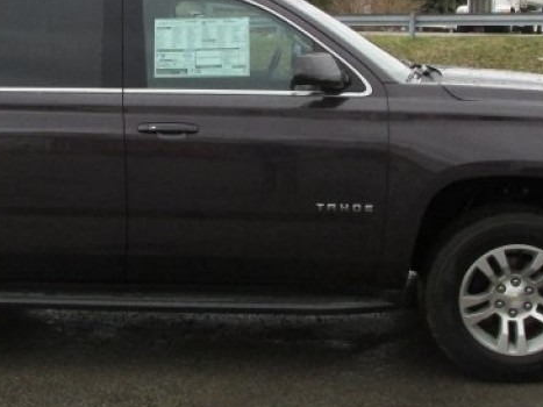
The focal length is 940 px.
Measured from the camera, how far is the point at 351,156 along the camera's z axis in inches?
167

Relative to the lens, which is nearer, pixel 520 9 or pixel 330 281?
pixel 330 281

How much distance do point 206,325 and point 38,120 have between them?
1.64 m

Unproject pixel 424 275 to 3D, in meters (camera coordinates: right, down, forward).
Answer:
(0.71, 0.33, 4.53)

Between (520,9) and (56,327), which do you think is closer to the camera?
(56,327)

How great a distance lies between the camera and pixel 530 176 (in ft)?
14.0

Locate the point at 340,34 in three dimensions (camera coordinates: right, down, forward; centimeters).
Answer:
(33, -81, 445)

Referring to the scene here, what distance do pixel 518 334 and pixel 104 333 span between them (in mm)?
2132

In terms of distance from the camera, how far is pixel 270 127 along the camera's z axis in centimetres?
424

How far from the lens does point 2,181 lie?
425 cm

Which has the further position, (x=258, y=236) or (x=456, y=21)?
(x=456, y=21)

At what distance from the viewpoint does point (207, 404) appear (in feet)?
13.7

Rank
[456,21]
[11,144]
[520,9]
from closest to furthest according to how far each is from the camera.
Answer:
[11,144]
[456,21]
[520,9]

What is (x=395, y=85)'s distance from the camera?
4.32 meters

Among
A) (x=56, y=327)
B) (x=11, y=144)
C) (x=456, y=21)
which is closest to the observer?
(x=11, y=144)

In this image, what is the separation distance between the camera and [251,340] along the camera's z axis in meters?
5.04

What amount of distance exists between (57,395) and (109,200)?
90 centimetres

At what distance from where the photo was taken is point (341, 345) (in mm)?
4993

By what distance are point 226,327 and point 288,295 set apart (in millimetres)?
947

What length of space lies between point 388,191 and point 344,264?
394mm

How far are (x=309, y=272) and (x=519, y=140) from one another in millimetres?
1099

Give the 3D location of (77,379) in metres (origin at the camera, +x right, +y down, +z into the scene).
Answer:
(-0.91, 0.83, 4.43)

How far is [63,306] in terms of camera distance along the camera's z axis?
435 centimetres
